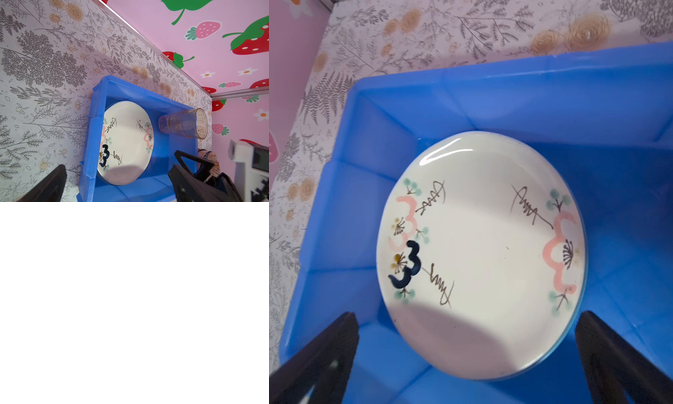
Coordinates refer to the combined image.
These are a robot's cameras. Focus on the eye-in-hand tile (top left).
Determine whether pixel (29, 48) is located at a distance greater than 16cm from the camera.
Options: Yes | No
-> Yes
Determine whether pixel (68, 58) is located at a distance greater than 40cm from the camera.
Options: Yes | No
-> No
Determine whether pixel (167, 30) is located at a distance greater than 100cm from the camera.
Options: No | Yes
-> No
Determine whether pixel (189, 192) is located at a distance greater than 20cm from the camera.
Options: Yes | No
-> No
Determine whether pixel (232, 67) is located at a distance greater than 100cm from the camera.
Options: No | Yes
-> No
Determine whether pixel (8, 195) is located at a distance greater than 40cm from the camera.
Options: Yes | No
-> No
